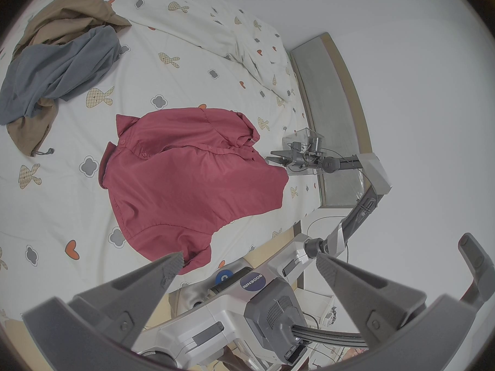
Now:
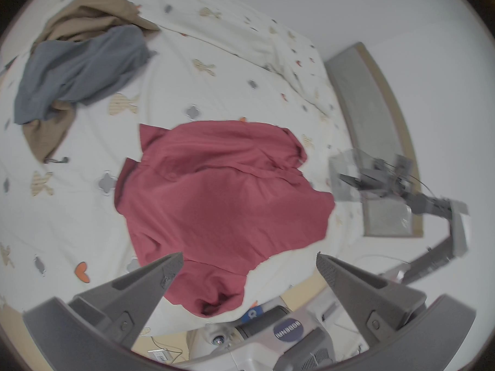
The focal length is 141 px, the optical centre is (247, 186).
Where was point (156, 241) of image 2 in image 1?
[135, 208]
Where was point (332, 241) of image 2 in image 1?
[288, 209]
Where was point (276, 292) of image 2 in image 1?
[240, 253]
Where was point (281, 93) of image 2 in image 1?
[240, 81]
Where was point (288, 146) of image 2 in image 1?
[241, 128]
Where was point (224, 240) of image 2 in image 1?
[190, 206]
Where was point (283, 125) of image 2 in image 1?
[238, 110]
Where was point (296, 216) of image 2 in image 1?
[251, 186]
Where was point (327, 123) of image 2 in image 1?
[284, 107]
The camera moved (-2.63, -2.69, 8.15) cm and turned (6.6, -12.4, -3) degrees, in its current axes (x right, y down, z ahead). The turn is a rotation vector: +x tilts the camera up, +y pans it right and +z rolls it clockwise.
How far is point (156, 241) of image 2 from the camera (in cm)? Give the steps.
Same point in image 1: (135, 208)
Lens distortion: too large to triangulate
Depth ≈ 20.3 cm
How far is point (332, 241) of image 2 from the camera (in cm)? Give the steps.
Same point in image 1: (288, 209)
Lens distortion: too large to triangulate
Depth ≈ 55.3 cm
